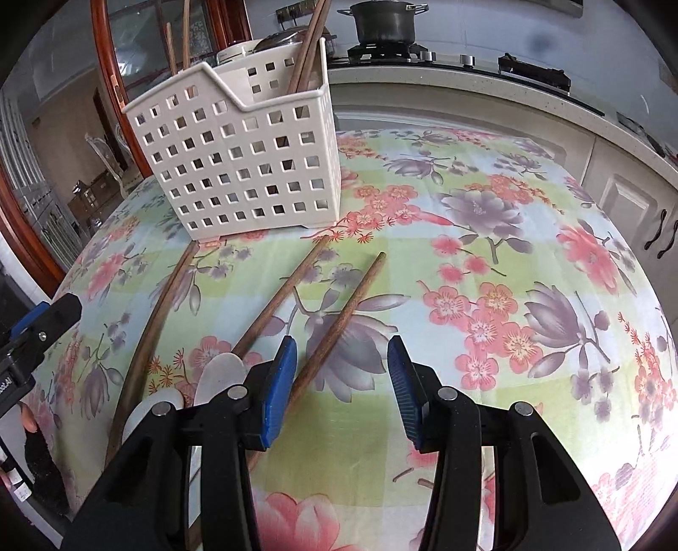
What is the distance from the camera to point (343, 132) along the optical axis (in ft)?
1.216

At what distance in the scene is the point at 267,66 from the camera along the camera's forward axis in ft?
0.530

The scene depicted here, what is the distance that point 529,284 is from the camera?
0.485 ft

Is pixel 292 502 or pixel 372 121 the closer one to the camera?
pixel 292 502

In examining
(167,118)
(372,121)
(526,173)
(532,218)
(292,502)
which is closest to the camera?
(292,502)

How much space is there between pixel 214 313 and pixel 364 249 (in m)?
0.117

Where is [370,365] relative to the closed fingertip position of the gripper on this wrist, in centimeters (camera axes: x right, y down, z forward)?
(1.4, 0.9, 0.2)

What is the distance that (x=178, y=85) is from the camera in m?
0.108

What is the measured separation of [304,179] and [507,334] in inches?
6.56

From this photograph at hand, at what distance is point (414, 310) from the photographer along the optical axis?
15.0cm

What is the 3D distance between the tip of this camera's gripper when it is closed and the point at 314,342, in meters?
0.023

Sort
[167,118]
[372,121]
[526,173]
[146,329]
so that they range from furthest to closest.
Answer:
1. [372,121]
2. [526,173]
3. [146,329]
4. [167,118]

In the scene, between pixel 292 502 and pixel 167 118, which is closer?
pixel 292 502

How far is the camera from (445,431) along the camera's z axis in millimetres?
62

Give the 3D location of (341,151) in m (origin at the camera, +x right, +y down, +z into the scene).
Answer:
(0.001, -0.171, 0.318)

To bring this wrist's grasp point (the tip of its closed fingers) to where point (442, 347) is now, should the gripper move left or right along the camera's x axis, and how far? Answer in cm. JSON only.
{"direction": "right", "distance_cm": 5.4}

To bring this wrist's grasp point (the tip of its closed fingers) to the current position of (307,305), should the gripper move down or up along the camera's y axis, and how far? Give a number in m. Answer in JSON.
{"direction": "up", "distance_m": 0.021}

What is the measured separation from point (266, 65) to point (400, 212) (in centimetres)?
17.7

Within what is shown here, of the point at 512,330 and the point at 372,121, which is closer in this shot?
the point at 512,330

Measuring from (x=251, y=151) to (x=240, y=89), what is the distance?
3.04 inches

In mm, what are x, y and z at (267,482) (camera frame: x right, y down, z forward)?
(-36, 99, 95)

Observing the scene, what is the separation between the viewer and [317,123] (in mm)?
141

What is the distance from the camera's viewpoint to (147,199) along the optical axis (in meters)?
0.350

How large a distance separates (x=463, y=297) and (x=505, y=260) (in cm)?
5.3

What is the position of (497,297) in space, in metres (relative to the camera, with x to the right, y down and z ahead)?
(0.101, 0.011, 0.146)

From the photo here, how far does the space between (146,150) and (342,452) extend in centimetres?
23.9

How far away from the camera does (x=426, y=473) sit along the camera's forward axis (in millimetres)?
91
